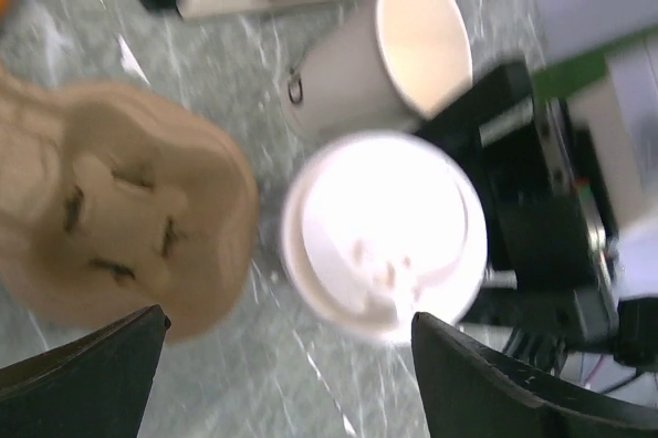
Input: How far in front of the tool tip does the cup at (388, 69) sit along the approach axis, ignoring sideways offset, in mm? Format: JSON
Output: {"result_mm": 154}
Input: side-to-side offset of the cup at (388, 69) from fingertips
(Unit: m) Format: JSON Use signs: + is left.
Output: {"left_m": -0.051}
